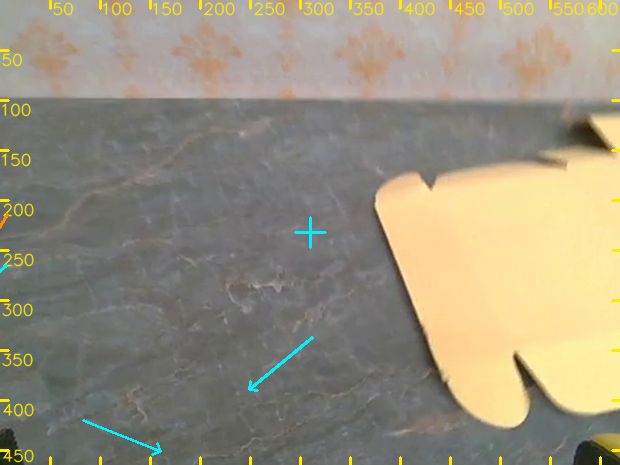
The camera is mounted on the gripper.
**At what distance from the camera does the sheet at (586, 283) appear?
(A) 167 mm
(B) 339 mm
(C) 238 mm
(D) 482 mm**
B

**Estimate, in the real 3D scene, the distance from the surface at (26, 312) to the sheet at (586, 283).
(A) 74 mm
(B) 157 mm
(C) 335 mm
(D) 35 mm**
C

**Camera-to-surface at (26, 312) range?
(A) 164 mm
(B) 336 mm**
B

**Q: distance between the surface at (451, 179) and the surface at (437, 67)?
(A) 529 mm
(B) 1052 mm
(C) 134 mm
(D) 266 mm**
C

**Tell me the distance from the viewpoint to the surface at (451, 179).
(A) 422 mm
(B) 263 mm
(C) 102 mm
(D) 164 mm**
A

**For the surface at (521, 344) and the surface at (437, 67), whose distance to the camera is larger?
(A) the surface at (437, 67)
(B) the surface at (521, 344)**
A

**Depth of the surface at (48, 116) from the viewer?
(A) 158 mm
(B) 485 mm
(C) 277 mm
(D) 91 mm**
B

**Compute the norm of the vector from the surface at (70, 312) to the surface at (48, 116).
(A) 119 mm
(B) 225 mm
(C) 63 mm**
B

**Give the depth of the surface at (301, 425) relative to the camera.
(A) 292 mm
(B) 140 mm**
A

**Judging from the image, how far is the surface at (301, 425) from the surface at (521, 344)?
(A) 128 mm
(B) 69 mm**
A

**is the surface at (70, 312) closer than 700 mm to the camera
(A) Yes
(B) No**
A

